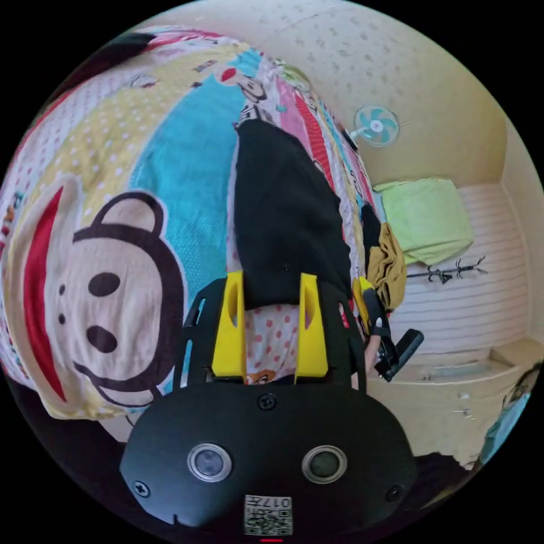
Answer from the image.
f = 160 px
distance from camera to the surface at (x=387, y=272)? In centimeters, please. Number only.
48.1
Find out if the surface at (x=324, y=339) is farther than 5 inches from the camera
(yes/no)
No.
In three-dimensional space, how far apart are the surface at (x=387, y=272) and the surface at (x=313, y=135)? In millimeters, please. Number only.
542
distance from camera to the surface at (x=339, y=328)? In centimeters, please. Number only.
8.0
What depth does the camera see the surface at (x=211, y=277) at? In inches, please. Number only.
5.4
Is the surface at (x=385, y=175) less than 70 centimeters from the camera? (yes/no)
No.
